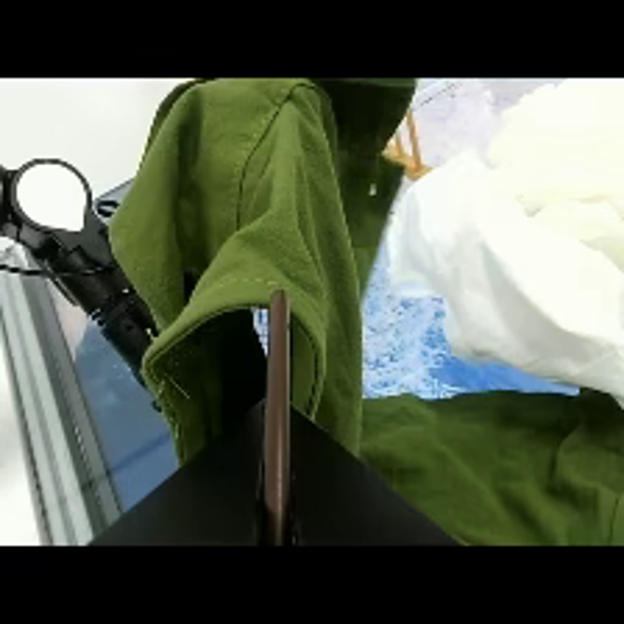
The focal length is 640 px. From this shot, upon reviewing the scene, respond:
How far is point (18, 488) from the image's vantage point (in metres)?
0.641

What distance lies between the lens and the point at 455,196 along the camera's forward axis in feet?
1.840

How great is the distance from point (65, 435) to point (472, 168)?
19.09 inches

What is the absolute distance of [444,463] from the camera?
0.503 meters

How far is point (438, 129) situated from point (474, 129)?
5.2 cm

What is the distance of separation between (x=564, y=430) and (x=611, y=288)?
0.362 feet

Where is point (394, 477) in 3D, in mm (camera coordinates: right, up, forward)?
(98, -105, 511)

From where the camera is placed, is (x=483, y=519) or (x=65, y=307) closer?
(x=483, y=519)

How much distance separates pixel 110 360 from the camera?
748 mm

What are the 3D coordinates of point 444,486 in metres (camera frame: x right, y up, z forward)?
(0.133, -0.107, 0.489)

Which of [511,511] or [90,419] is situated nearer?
[511,511]

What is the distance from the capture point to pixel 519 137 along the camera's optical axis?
0.573m

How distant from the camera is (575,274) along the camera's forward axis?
0.475 meters

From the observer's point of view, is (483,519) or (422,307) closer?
(483,519)

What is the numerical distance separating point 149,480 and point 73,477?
3.52 inches

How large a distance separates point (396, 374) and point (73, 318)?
0.454 meters

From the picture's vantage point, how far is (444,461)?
505mm

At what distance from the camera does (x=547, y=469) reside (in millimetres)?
467

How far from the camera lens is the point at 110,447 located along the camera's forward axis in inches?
25.27

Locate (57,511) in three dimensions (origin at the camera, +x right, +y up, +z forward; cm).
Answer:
(-20.1, -15.5, 60.2)

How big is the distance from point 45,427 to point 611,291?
559mm
